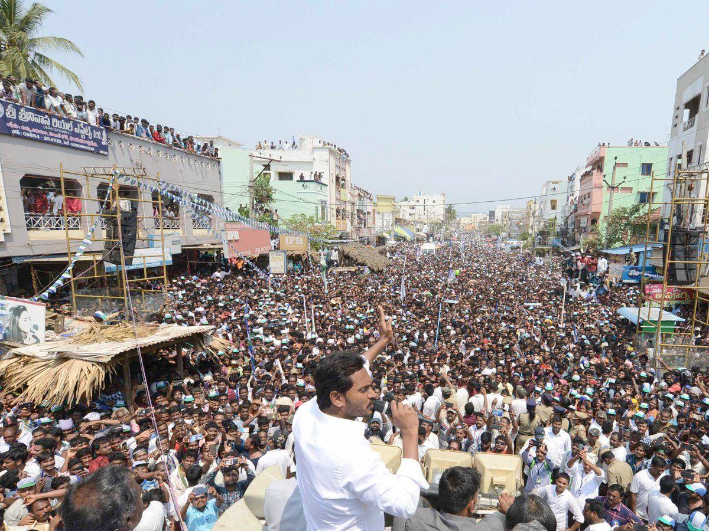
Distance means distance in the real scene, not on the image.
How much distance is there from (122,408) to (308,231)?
24087 millimetres

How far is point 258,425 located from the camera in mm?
5680

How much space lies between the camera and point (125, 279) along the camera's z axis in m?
7.75

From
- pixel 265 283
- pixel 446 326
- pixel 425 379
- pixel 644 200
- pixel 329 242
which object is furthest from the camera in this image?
pixel 644 200

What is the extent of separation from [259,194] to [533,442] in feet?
93.8

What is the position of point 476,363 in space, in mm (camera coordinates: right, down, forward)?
(2636, 2113, 9742)

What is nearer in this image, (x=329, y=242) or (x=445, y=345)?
(x=445, y=345)

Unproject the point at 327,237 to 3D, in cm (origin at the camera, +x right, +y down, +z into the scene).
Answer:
(-195, -203, 3262)

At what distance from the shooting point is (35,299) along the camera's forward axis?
1006 centimetres

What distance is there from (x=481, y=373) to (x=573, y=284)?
1589 cm

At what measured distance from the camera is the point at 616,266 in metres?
22.0

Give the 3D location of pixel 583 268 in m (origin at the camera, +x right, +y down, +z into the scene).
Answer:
(13.22, 0.15, 26.03)

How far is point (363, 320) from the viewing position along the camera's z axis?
14258 mm

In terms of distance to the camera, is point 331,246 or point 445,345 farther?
point 331,246

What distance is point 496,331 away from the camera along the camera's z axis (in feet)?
43.9

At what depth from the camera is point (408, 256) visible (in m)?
41.9

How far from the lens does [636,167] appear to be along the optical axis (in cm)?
3631

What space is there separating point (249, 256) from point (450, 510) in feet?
66.9

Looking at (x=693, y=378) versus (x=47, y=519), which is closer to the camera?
(x=47, y=519)

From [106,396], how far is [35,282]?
770 centimetres

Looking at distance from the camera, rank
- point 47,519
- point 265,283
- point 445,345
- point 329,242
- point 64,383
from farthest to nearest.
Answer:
point 329,242 → point 265,283 → point 445,345 → point 64,383 → point 47,519

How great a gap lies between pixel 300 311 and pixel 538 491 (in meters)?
11.5

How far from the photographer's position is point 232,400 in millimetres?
7195
